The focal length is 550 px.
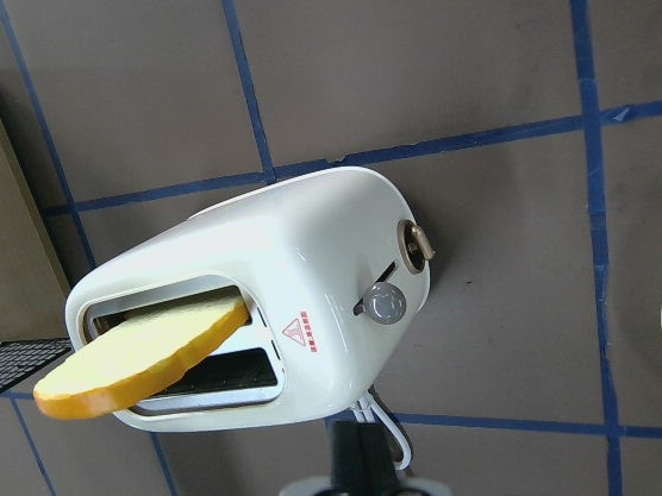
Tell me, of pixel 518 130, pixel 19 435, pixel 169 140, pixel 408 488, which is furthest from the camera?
pixel 19 435

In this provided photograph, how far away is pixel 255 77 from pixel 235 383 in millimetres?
240

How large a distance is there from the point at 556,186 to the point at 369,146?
0.137 m

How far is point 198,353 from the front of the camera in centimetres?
29.1

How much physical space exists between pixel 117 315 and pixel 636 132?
0.372m

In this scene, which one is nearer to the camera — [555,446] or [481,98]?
[481,98]

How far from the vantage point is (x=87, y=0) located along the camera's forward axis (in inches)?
18.82

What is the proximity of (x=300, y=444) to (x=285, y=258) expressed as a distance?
1.088 feet

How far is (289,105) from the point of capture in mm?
440

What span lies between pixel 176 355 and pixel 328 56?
25.2 centimetres

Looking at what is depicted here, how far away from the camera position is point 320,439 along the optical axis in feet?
1.815

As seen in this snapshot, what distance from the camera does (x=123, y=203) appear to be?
21.34 inches

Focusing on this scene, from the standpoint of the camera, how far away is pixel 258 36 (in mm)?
431

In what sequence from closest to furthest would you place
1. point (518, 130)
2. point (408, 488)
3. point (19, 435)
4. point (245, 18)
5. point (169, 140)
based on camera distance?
point (408, 488) → point (518, 130) → point (245, 18) → point (169, 140) → point (19, 435)

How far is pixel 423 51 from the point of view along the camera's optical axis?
1.277ft

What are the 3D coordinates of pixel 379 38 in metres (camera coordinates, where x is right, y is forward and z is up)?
(0.034, 0.397, 0.149)

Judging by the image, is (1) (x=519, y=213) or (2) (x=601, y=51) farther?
(1) (x=519, y=213)

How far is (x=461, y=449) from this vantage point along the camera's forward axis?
489 mm

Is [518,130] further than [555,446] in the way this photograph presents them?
No

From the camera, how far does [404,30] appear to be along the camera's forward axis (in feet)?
1.277

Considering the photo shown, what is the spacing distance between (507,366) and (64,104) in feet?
1.535

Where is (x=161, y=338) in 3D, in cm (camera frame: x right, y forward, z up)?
(-9.5, 30.7, -5.1)

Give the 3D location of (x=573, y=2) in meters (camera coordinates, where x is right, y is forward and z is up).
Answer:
(0.149, 0.346, 0.151)
